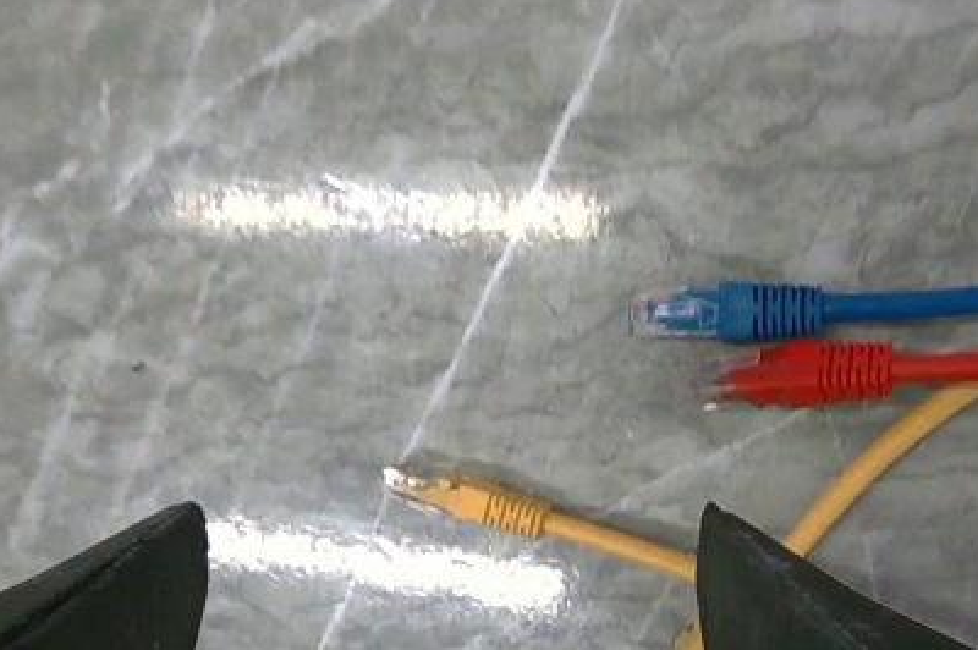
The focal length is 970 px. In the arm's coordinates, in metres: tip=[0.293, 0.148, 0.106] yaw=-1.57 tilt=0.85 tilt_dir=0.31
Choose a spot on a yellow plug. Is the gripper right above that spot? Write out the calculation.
Yellow plug: at (463, 494)
Where the gripper would land: (588, 460)
Error right in the picture: about -0.029 m
Error up in the picture: about -0.009 m
Picture right, in the arm's axes = (cos(yaw), sin(yaw)) = (cos(-1.57), sin(-1.57)) = (0.001, -1.000)
Picture up, in the arm's axes = (-sin(yaw), cos(yaw)) = (1.000, 0.001)
Move = error right * picture right + error up * picture up = -0.029 * (0.001, -1.000) + (-0.009) * (1.000, 0.001) = (-0.009, 0.029) m
New position = tip + move = (0.293, 0.148) + (-0.009, 0.029) = (0.284, 0.177) m
Distance to move = sqrt((-0.009)^2 + 0.029^2) = 0.030 m
Lined up (within 0.02 m)? 0.030 >= 0.02, so no
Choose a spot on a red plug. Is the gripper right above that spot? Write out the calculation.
Red plug: at (793, 372)
Where the gripper would land: (588, 460)
Error right in the picture: about 0.048 m
Error up in the picture: about 0.023 m
Picture right, in the arm's axes = (cos(yaw), sin(yaw)) = (cos(-1.57), sin(-1.57)) = (0.001, -1.000)
Picture up, in the arm's axes = (-sin(yaw), cos(yaw)) = (1.000, 0.001)
Move = error right * picture right + error up * picture up = 0.048 * (0.001, -1.000) + 0.023 * (1.000, 0.001) = (0.023, -0.048) m
New position = tip + move = (0.293, 0.148) + (0.023, -0.048) = (0.316, 0.100) m
Distance to move = sqrt(0.023^2 + (-0.048)^2) = 0.053 m
Lined up (within 0.02 m)? 0.053 >= 0.02, so no
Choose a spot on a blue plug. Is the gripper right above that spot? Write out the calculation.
Blue plug: at (720, 311)
Where the gripper would land: (588, 460)
Error right in the picture: about 0.032 m
Error up in the picture: about 0.036 m
Picture right, in the arm's axes = (cos(yaw), sin(yaw)) = (cos(-1.57), sin(-1.57)) = (0.001, -1.000)
Picture up, in the arm's axes = (-sin(yaw), cos(yaw)) = (1.000, 0.001)
Move = error right * picture right + error up * picture up = 0.032 * (0.001, -1.000) + 0.036 * (1.000, 0.001) = (0.036, -0.032) m
New position = tip + move = (0.293, 0.148) + (0.036, -0.032) = (0.329, 0.116) m
Distance to move = sqrt(0.036^2 + (-0.032)^2) = 0.048 m
Lined up (within 0.02 m)? 0.048 >= 0.02, so no
